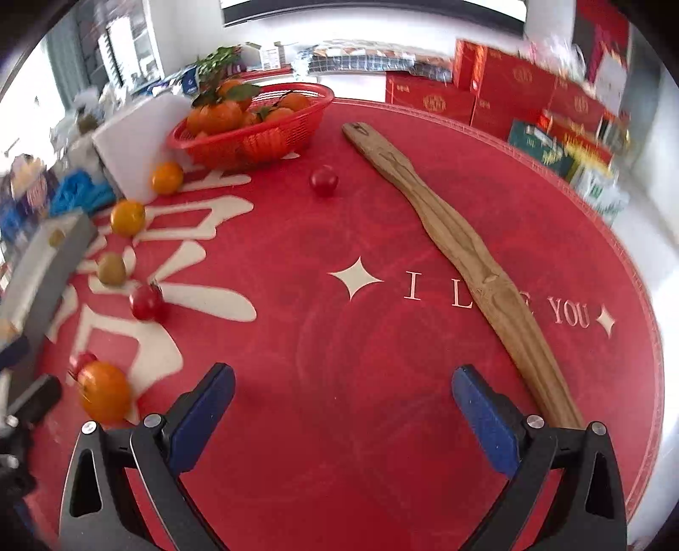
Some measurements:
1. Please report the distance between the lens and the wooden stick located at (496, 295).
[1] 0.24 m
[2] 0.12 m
[2] 0.12 m
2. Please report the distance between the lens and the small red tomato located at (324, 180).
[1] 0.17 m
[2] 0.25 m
[1] 0.17 m
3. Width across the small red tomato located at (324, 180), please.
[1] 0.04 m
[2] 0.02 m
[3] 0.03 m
[2] 0.02 m
